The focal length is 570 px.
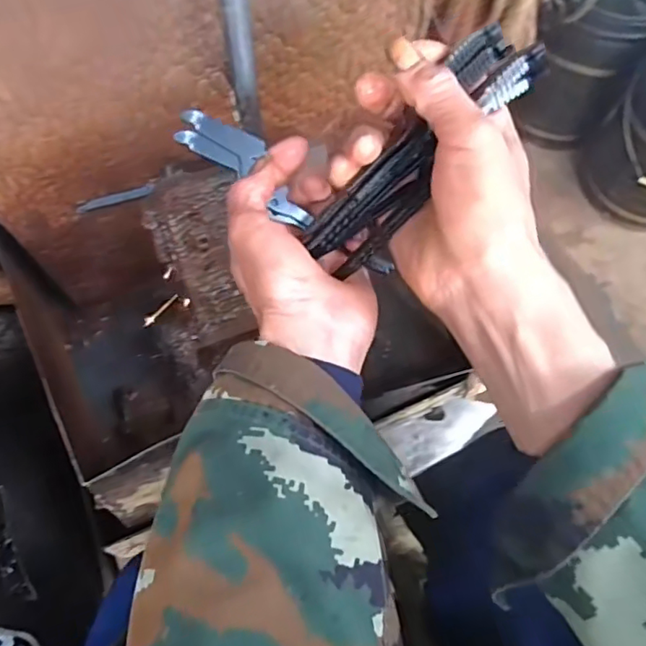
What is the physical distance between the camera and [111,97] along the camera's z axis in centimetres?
42.2

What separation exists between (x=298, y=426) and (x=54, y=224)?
0.364 metres

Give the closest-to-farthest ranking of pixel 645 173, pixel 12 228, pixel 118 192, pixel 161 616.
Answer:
1. pixel 161 616
2. pixel 12 228
3. pixel 118 192
4. pixel 645 173

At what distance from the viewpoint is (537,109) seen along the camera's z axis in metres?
1.747

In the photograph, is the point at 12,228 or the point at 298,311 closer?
the point at 298,311

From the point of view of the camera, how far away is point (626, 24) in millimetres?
1507

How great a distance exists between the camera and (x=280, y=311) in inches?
11.02

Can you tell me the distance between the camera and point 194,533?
0.244 meters

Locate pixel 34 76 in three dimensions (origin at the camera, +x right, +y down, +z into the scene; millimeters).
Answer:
(-198, -167, 385)

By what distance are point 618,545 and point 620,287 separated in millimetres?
1552

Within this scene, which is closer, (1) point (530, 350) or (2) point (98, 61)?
(1) point (530, 350)

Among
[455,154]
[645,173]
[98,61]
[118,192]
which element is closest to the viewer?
[455,154]

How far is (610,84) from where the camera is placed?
1.626 m

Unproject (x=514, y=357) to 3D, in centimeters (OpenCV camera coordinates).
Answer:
(8.9, 1.7, 27.0)

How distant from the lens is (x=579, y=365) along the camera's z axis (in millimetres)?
260

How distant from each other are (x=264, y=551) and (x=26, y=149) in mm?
346

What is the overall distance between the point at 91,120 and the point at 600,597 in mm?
438

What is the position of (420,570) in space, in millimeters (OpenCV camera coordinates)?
(125, 325, 732)

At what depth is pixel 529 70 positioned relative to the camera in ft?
0.952

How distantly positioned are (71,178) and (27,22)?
12.4 cm

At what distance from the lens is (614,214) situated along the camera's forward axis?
177.1cm

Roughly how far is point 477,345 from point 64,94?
0.334 metres

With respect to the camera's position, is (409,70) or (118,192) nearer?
(409,70)
